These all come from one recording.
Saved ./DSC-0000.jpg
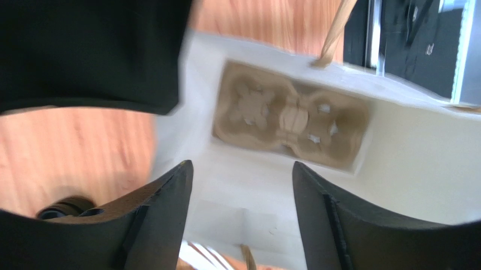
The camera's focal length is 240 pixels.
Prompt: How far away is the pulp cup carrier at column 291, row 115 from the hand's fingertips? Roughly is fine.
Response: About 24cm.

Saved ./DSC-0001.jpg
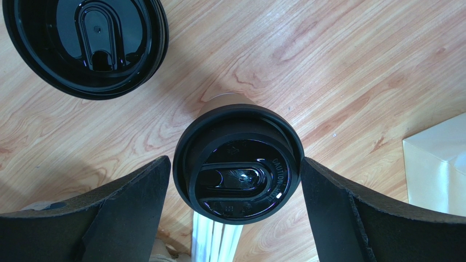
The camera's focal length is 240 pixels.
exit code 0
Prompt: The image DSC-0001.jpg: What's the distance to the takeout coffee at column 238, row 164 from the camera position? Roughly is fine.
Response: Depth: 14cm.

